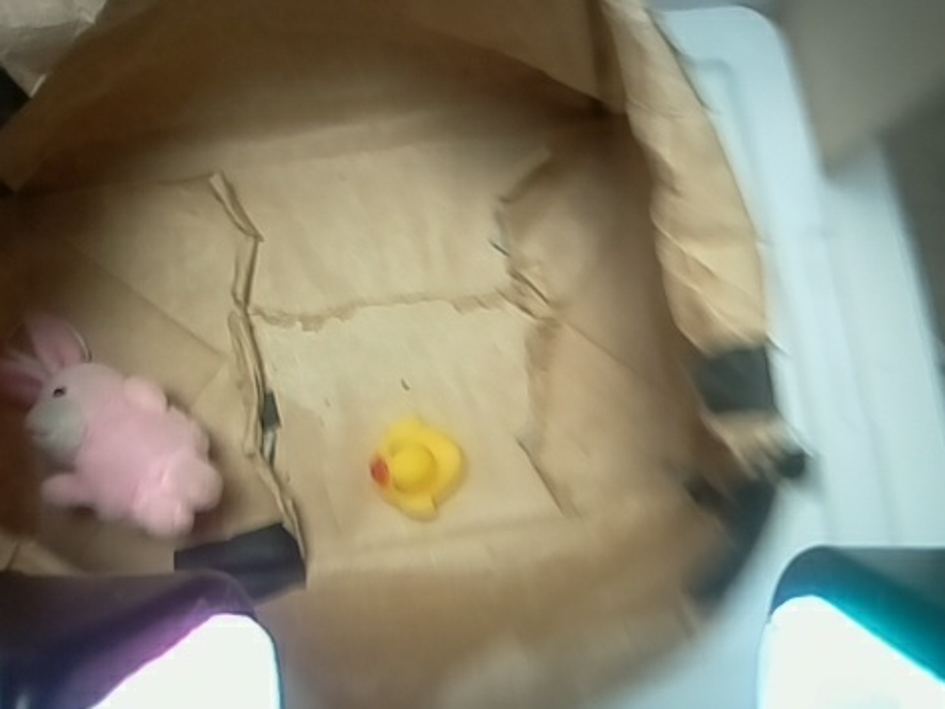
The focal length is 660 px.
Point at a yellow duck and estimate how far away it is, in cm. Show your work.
Pixel: (416, 466)
Edges: (392, 505), (438, 432)
Size in pixels = sqrt((438 - 392)^2 + (505 - 432)^2) = 86 px
Actual size ≈ 3.1 cm
Distance from the camera = focal length * actual size / size in pixels = 660 * 3.1 / 86 = 23.8 cm
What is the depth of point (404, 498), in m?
0.240
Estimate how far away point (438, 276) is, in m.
0.258
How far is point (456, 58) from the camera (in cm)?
24.9
